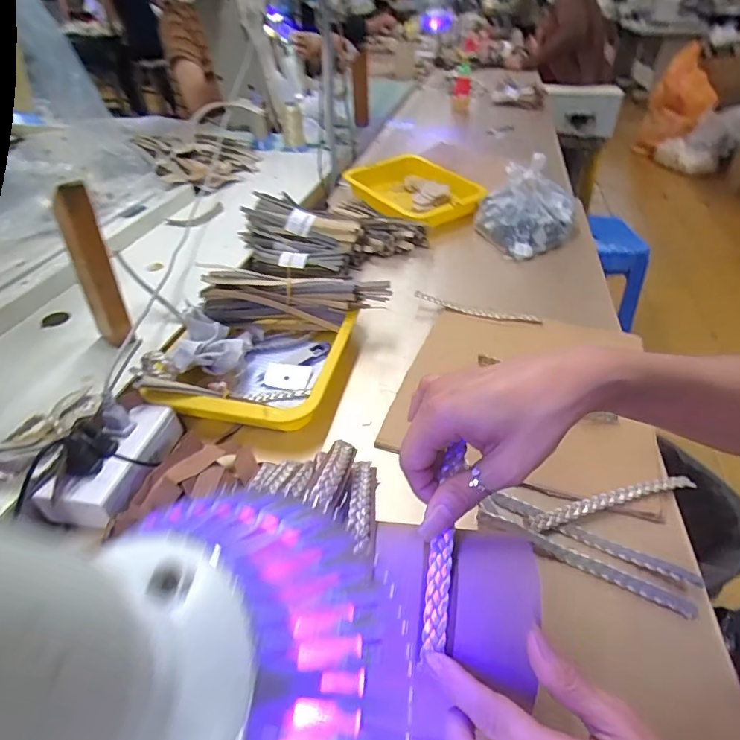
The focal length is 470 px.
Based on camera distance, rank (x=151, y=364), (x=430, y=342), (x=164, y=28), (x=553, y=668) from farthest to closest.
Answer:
(x=164, y=28)
(x=430, y=342)
(x=151, y=364)
(x=553, y=668)

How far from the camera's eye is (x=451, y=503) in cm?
26.4

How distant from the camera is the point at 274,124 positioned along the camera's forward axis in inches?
49.53

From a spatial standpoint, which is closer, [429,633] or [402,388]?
[429,633]

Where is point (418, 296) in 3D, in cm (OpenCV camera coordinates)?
(6.6, -10.2, 65.5)

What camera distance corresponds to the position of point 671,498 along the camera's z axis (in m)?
0.418

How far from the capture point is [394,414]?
0.504m

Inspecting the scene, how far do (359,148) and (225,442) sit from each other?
3.011 feet

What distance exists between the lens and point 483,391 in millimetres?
262

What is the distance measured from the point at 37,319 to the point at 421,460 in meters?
0.570

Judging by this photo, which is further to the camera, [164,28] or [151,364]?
[164,28]

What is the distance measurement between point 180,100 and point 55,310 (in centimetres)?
124.0

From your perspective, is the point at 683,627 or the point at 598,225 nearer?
the point at 683,627

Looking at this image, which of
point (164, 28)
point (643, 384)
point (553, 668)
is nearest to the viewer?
point (553, 668)

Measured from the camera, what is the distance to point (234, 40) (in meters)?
1.152

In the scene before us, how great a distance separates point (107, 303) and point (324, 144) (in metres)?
0.812

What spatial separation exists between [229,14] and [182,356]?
1057 millimetres

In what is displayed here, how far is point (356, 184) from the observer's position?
0.903 metres

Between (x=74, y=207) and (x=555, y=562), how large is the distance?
0.540m

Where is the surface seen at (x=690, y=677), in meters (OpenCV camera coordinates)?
(0.224, 0.216, 0.331)

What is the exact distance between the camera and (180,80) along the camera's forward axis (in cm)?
148.4

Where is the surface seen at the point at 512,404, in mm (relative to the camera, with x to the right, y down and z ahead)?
(76, 19, 253)

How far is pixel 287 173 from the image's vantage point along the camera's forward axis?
105.8 cm
